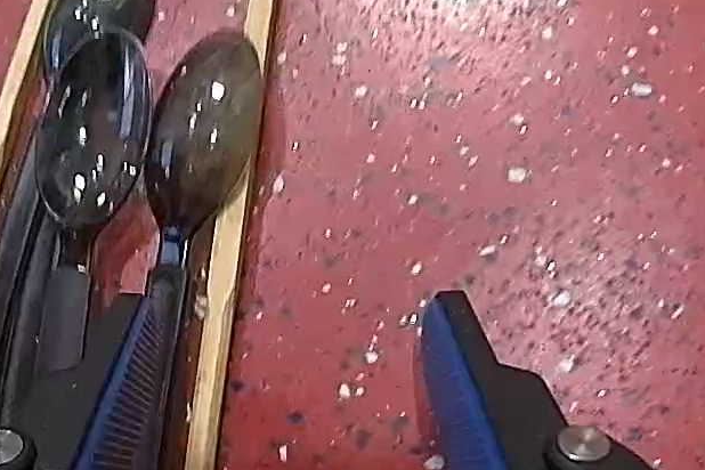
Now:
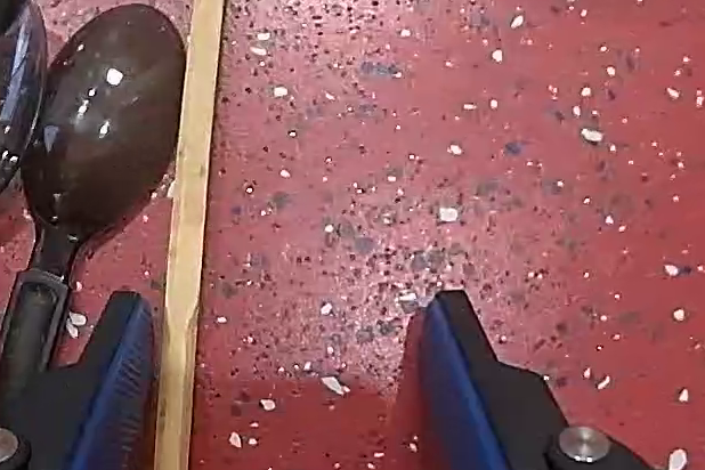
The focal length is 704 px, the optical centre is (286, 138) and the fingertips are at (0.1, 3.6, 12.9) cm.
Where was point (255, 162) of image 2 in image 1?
[344, 152]
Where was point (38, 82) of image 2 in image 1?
[147, 112]
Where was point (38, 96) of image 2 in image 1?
[148, 123]
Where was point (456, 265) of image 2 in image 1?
[528, 218]
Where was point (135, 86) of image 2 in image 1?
[236, 98]
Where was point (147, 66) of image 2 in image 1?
[243, 83]
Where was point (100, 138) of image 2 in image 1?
[211, 146]
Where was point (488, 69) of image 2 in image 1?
[540, 45]
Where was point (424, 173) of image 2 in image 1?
[492, 142]
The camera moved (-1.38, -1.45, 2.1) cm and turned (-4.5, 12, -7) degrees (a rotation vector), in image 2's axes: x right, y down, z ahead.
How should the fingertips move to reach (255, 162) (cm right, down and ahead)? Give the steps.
Match in image 1: (344, 152)
Lens distortion: small
With the camera's turn undone = (344, 152) rotated by (4.5, -12, 7) degrees = (197, 94)
Disparity in y = 94 - 162 = -68 px
Pixels from centre = 94 - 138 = -44 px
Depth = (focal length · move down - pixels from centre · move ahead) / disparity = (704 · (-1.45) - (-44) · 2.1) / (-68) = (-1020.8 - (-92.4)) / (-68) = -928.4 / (-68) = 13.7 cm
Right of the camera = (x - centre x) · depth / focal length = (255 - 286) · 13.7 / 704 = -0.6 cm
Down from the camera = (y - centre y) · depth / focal length = (162 - 138) · 13.7 / 704 = 0.5 cm
Offset = (right, down, depth) - fingertips = (-0.6, 0.5, 13.7) - (0.1, 3.6, 12.9) = (-0.7, -3.1, 0.8) cm
Between the fingers? no
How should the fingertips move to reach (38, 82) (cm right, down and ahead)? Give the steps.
Match in image 1: (147, 112)
Lens distortion: small
With the camera's turn undone = (147, 112) rotated by (4.5, -12, 7) degrees = (-8, 25)
Disparity in y = 25 - 82 = -57 px
Pixels from centre = 25 - 138 = -113 px
Depth = (focal length · move down - pixels from centre · move ahead) / disparity = (704 · (-1.45) - (-113) · 2.1) / (-57) = (-1020.8 - (-237.3)) / (-57) = -783.5 / (-57) = 13.7 cm
Right of the camera ≈ -5.1 cm
Down from the camera ≈ -1.1 cm
Offset = (right, down, depth) - fingertips = (-5.1, -1.1, 13.7) - (0.1, 3.6, 12.9) = (-5.2, -4.7, 0.8) cm
Between the fingers? no
